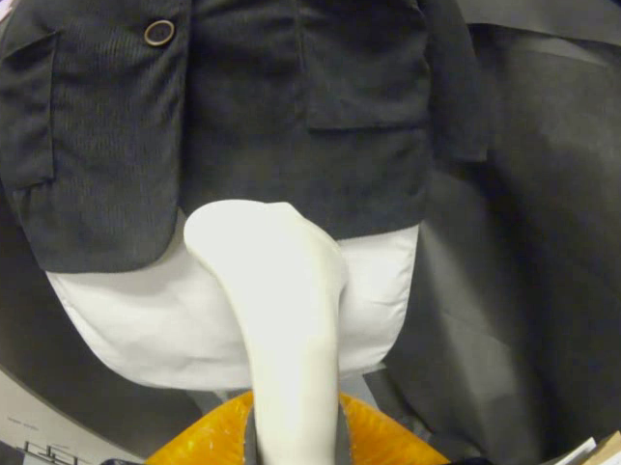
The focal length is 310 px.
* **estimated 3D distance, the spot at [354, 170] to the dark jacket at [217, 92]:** 108 mm
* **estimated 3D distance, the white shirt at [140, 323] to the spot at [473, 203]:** 558 mm
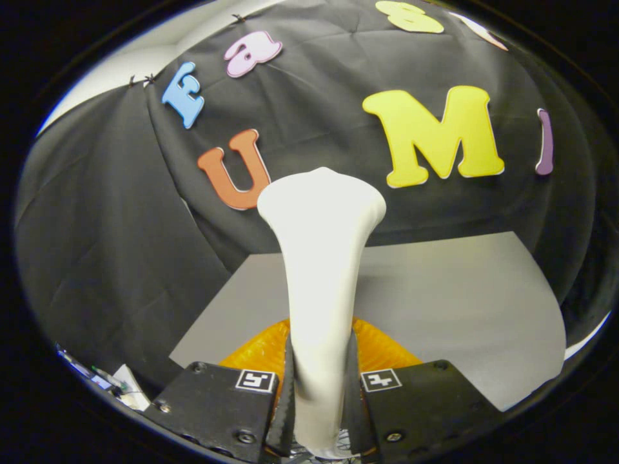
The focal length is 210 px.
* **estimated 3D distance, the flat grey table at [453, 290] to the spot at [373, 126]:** 480 mm
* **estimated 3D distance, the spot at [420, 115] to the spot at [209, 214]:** 811 mm
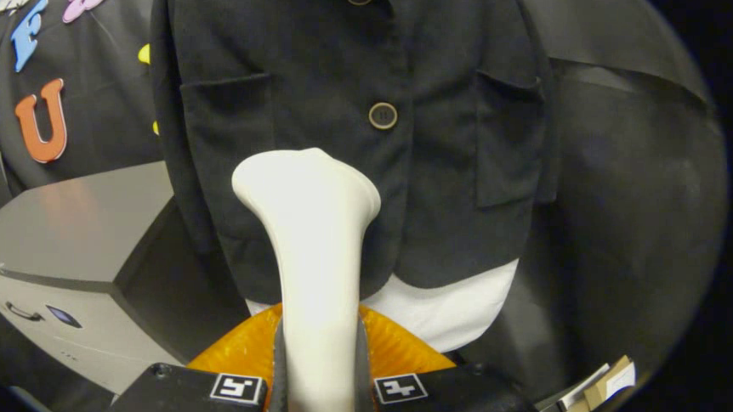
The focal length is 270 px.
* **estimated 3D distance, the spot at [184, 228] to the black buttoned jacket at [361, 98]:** 255 mm
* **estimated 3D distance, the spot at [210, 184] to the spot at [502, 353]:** 957 mm
